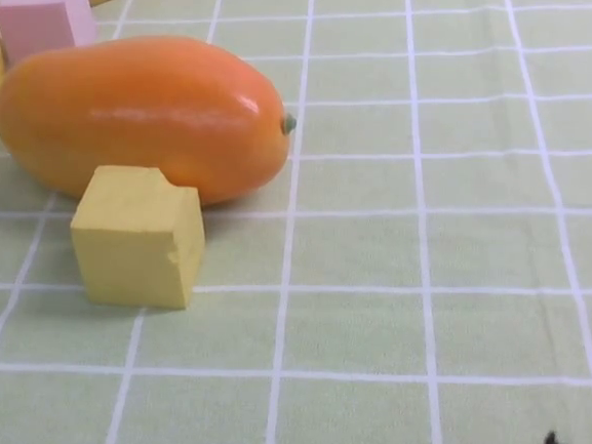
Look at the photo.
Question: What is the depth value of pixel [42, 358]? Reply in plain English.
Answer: Estimated at 29.8 cm.

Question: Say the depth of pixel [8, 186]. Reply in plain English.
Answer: Roughly 37.1 cm from the viewpoint.

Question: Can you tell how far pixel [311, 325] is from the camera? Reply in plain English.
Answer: Approximately 30.6 cm.

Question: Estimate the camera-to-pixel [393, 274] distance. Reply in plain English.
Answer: Depth: 32.5 cm.

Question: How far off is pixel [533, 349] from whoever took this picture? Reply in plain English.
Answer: 29.5 cm or so.

